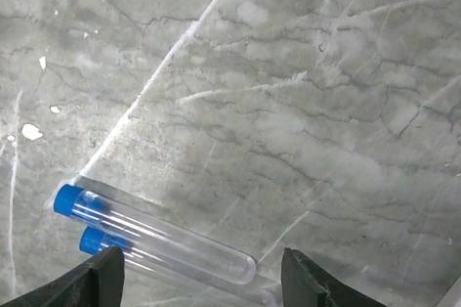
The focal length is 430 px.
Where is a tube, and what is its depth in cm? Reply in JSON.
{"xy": [186, 251], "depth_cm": 17.8}
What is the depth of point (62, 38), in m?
0.153
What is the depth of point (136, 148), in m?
0.164
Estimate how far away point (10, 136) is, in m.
0.173
